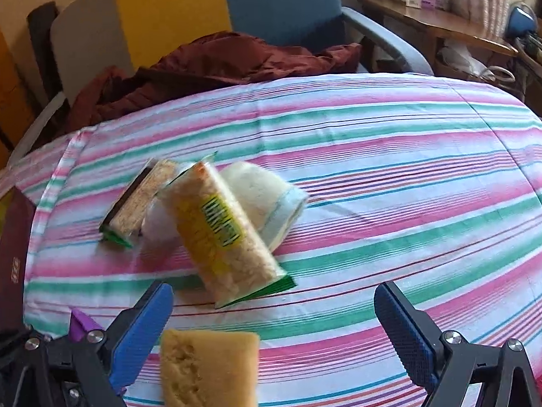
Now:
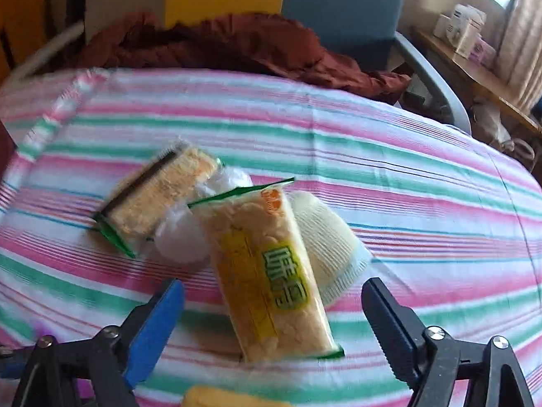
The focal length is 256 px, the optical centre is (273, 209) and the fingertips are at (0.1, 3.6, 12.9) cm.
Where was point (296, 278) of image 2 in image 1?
[227, 219]
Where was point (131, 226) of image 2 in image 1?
[125, 226]
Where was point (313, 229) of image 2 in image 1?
[244, 185]
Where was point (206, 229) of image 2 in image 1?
[166, 207]
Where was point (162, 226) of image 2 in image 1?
[144, 217]
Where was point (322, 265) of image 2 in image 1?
[255, 208]
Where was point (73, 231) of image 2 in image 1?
[89, 246]
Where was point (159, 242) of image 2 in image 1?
[145, 229]
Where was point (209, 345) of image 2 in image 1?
[192, 300]
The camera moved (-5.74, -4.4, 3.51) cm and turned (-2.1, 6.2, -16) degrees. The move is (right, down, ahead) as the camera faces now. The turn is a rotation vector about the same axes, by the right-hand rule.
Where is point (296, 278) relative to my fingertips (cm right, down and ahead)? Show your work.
In image 1: (227, 219)
Lens distortion: small
Without the rotation = (227, 219) rotated by (2.1, -6.2, 16) degrees = (198, 193)
Shift in x = 198 - 296 = -98 px
Pixels from centre = 198 - 273 = -75 px
Depth = (focal length × move right - pixels from centre × move ahead) / shift = (256 × (-5.74) - (-75) × 3.51) / (-98) = (-1469.44 - (-263.25)) / (-98) = -1206.19 / (-98) = 12.3 cm
Right of the camera = (x - centre x) × depth / focal length = (296 - 273) × 12.3 / 256 = 1.1 cm
Down from the camera = (y - centre y) × depth / focal length = (278 - 209) × 12.3 / 256 = 3.3 cm
From the fingertips = (right, down, depth) - fingertips = (1.1, 3.3, 12.3) - (0.1, 3.6, 12.9) = (1.0, -0.3, -0.6) cm
Would the fingertips close on that exact spot? yes
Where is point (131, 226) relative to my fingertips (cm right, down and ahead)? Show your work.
In image 1: (125, 226)
Lens distortion: too large to triangulate
Estimated depth ≈ 15.4 cm
Right of the camera ≈ -9.6 cm
Down from the camera ≈ 1.2 cm
From the fingertips = (right, down, depth) - fingertips = (-9.6, 1.2, 15.4) - (0.1, 3.6, 12.9) = (-9.7, -2.4, 2.5) cm
Would the fingertips close on that exact spot? no
